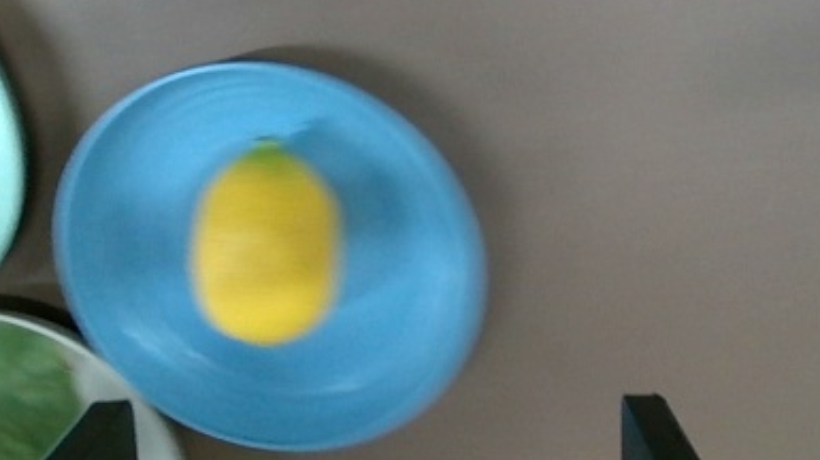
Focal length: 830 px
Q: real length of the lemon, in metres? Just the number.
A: 0.090
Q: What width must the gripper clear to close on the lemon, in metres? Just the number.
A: 0.063
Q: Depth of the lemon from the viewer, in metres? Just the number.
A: 0.351
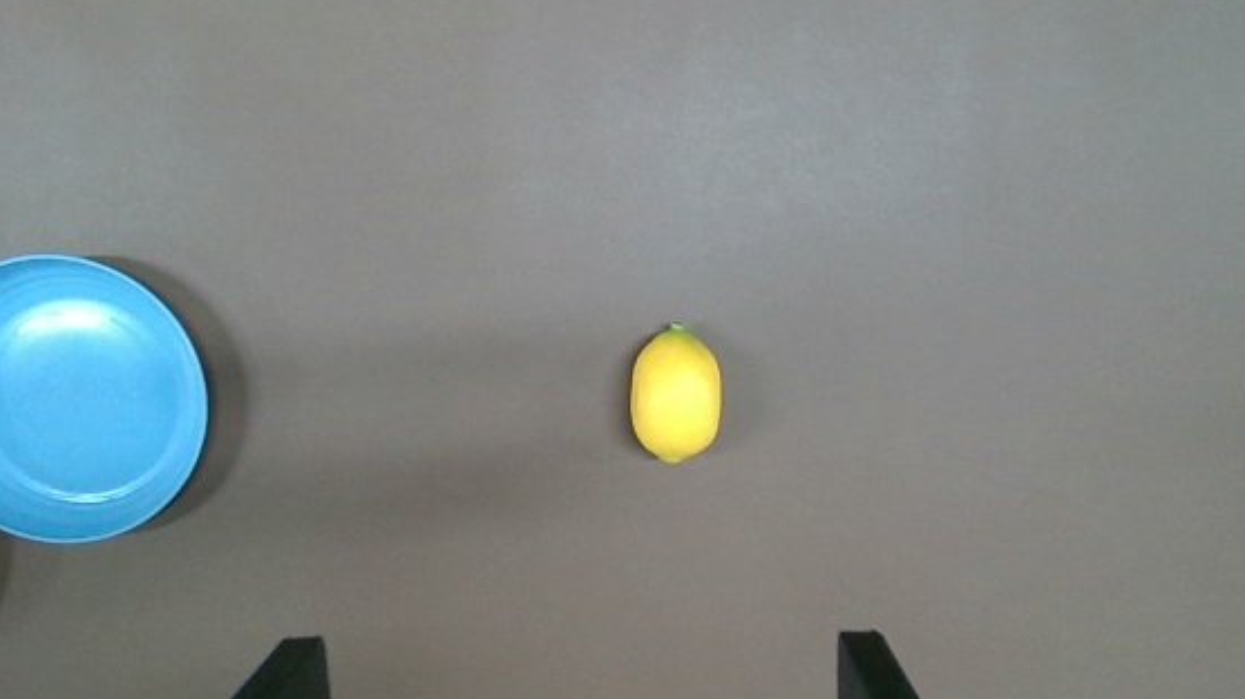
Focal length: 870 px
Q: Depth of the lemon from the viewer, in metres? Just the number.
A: 0.553
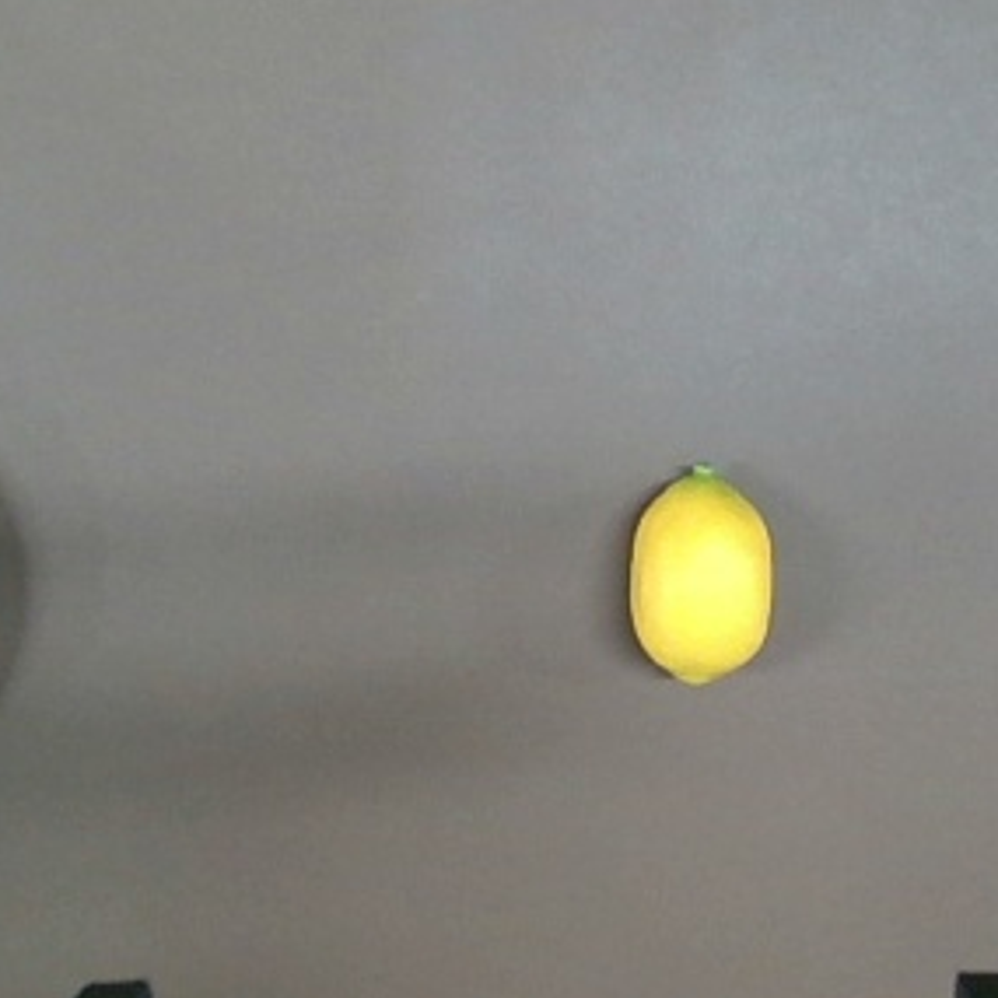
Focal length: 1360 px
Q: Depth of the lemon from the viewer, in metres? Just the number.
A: 0.551
